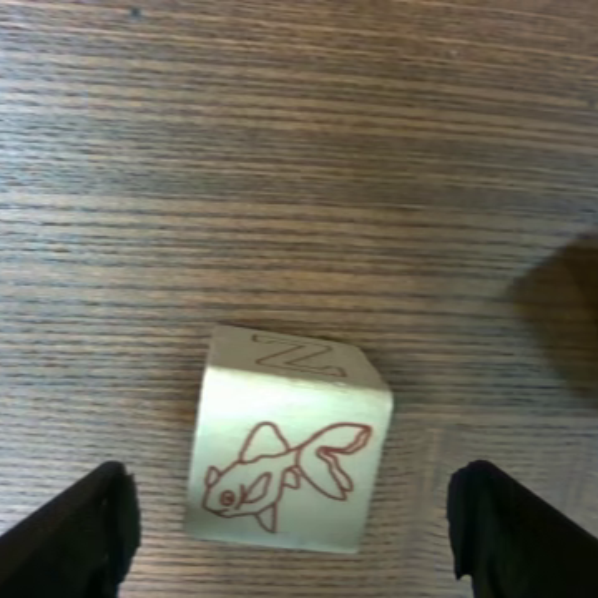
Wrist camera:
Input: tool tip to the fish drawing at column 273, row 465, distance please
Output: 0.013 m, roughly.
